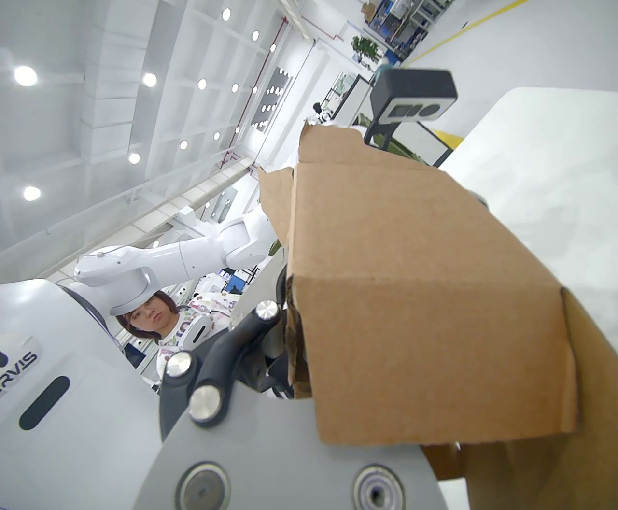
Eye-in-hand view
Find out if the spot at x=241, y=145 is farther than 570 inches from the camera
No
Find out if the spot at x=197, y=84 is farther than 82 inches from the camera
Yes
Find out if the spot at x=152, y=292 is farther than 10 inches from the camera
Yes
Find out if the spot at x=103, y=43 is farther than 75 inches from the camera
Yes
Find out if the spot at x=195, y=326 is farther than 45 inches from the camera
No
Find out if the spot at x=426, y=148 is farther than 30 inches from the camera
Yes
